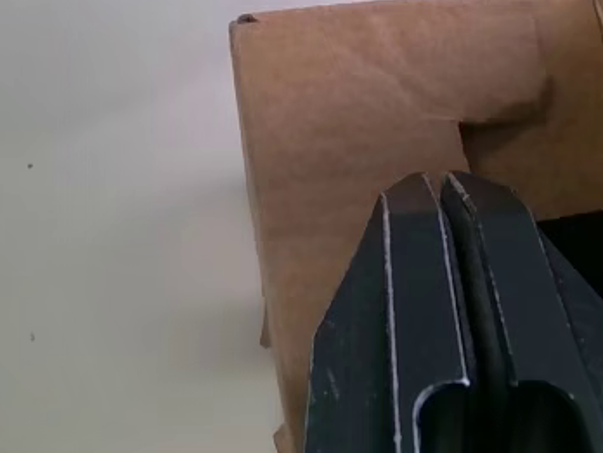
measured depth of the surface at column 562, row 160 - 11.0 cm
depth at the surface at column 479, row 443 - 6.4 cm
the surface at column 522, row 446 or the surface at column 357, row 216 nearer camera - The surface at column 522, row 446
depth of the surface at column 475, row 363 - 6.4 cm
